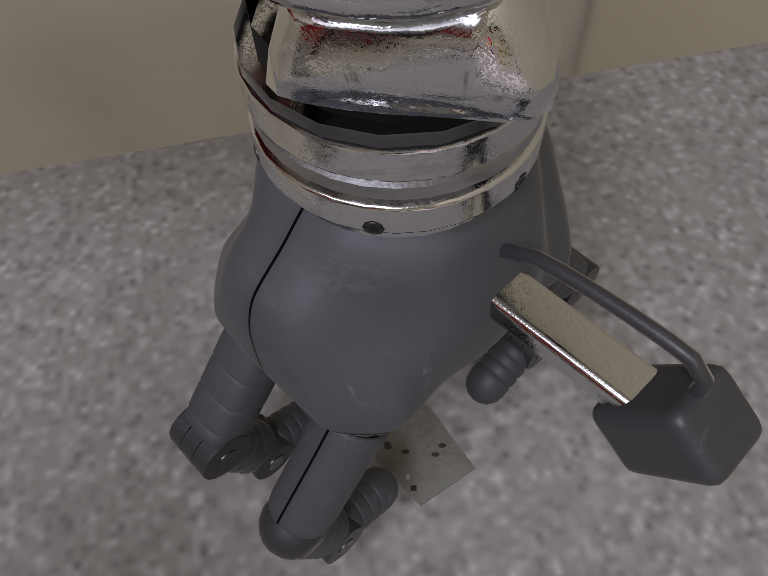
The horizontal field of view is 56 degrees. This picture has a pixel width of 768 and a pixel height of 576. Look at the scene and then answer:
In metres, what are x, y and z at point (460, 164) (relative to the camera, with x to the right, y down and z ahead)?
(0.013, -0.021, 0.122)

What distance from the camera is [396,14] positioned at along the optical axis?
0.289ft

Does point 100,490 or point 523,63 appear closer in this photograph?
point 523,63

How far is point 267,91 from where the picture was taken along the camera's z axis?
0.409 ft

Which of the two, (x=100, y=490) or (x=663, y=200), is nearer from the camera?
(x=100, y=490)

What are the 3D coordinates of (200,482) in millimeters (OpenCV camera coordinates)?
(-72, 76, 287)

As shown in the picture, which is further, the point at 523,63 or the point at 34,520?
the point at 34,520

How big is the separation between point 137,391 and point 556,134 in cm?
24.3

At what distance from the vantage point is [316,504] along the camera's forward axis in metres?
0.192

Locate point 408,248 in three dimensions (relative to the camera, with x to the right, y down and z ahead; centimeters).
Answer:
(0.5, -0.8, 14.2)

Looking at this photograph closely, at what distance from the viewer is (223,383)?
20.3 cm

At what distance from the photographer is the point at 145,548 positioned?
0.274 m

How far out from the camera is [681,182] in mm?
363

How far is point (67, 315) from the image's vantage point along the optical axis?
1.080ft

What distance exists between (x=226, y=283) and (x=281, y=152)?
0.042 metres

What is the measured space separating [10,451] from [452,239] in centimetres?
23.7

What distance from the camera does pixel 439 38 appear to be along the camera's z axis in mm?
94

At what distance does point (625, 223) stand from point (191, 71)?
0.566 m

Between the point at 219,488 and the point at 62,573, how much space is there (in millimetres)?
63

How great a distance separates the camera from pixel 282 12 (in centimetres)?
9.9

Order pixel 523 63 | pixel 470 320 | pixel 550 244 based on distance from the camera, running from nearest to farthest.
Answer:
1. pixel 523 63
2. pixel 470 320
3. pixel 550 244

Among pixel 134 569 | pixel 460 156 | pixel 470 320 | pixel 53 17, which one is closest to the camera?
pixel 460 156

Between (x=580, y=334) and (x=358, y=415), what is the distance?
0.172 feet
